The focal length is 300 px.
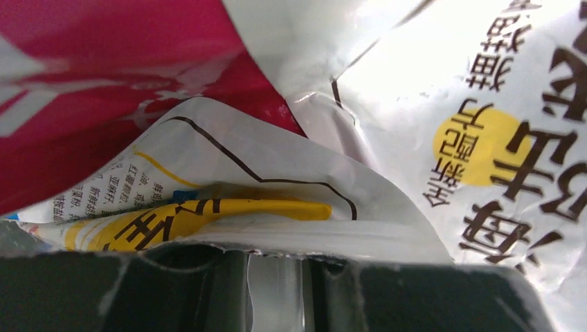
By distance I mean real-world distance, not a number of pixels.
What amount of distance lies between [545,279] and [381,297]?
10.9 cm

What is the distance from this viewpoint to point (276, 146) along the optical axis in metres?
0.136

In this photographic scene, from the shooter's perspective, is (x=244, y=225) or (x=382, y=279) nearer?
(x=382, y=279)

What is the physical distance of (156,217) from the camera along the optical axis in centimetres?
11.9

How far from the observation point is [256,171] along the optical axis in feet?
0.436

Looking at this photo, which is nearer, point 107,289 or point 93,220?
point 107,289

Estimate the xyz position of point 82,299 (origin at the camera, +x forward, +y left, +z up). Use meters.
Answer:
(0.031, 0.022, -0.014)

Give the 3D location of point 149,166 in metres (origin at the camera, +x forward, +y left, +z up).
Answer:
(0.129, 0.062, 0.001)

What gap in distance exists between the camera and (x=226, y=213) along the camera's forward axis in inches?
4.62

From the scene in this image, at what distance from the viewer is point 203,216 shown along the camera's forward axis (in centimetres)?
11.6

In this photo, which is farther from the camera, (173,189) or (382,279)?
(173,189)

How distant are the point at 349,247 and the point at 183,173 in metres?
0.078

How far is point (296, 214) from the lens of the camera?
120mm

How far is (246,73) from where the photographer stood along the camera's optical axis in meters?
0.142

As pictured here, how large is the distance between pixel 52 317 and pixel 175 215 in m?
0.090

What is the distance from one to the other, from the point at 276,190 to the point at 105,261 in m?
0.098

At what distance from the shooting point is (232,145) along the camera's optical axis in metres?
0.134
